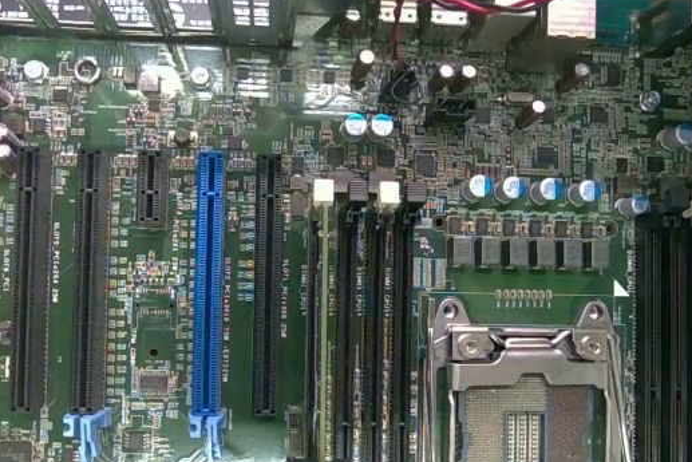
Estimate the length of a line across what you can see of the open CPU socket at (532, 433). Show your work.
Actual size ~ 7.4 cm
Edge pixels: (433, 431), (627, 436)
Size in the image = sqrt((627 - 433)**2 + (436 - 431)**2) = 194 px
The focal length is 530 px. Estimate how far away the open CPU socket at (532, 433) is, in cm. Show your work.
Distance = focal length * actual size / size in the image = 530 * 7.4 / 194 = 20.2 cm
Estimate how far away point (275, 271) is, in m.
0.19
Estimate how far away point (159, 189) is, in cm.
18.7
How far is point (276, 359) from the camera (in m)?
0.19
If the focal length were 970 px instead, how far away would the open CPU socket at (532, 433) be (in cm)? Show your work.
Distance = focal length * actual size / size in the image = 970 * 7.4 / 194 = 37.0 cm
